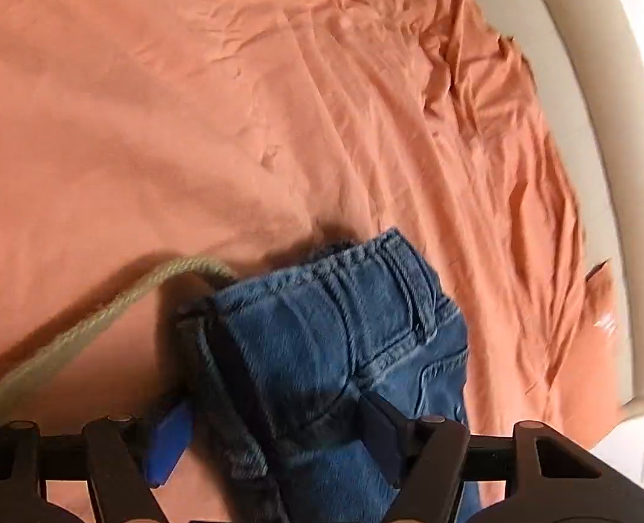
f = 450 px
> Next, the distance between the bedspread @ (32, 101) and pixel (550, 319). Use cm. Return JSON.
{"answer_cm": 113.2}
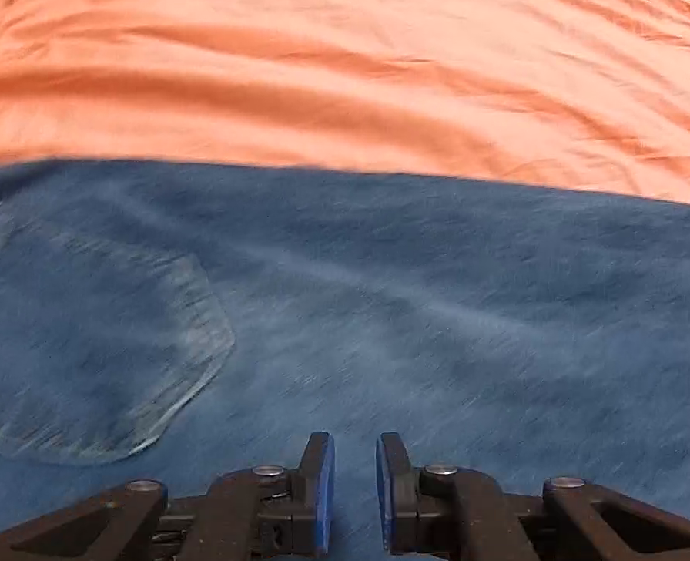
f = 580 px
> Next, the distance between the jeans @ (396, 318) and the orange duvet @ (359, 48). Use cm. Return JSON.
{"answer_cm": 29.0}
